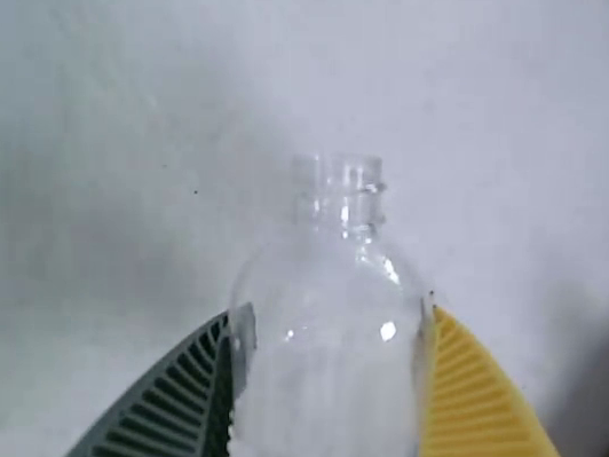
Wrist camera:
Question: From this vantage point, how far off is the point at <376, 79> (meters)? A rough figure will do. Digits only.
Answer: 0.20

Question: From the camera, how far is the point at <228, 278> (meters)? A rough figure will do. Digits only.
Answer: 0.16

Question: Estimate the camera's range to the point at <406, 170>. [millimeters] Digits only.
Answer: 193

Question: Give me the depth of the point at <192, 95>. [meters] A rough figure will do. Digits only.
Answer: 0.17

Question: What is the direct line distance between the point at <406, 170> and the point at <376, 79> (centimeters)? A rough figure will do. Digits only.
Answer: 4

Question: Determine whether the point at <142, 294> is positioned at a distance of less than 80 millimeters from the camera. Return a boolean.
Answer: false

